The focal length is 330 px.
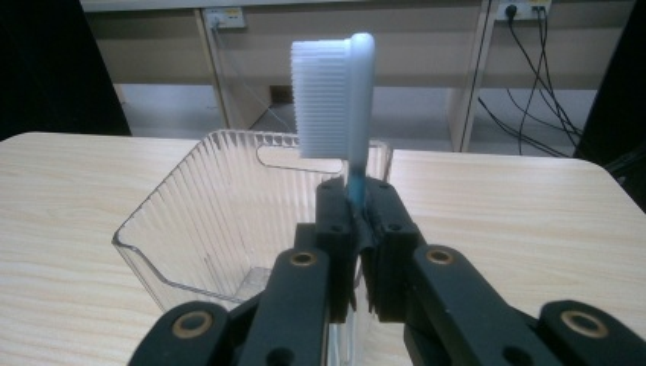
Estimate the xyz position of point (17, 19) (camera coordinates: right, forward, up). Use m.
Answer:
(-0.973, 1.054, 0.522)

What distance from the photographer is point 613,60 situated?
948 mm

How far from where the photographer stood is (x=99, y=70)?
1147mm

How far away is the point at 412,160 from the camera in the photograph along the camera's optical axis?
37.2 centimetres

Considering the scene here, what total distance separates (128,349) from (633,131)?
1364 mm

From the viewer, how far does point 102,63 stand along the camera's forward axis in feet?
3.712

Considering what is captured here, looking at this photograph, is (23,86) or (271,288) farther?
(23,86)

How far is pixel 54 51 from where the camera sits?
3.684 feet

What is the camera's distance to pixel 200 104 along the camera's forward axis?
2.305 meters

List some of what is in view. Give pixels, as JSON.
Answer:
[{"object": "clear ribbed box", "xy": [197, 221]}]

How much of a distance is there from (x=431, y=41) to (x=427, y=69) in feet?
0.362

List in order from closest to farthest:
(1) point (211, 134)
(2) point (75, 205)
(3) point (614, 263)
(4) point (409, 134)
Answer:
(1) point (211, 134) < (3) point (614, 263) < (2) point (75, 205) < (4) point (409, 134)

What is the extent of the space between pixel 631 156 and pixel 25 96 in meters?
2.001

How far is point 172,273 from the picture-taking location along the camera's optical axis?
17.4 cm

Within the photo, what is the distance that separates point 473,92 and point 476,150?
329 millimetres

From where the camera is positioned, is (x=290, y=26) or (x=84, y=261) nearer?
(x=84, y=261)

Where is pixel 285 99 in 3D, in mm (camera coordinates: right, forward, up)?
(-238, 2141, 535)

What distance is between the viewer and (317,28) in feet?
4.525
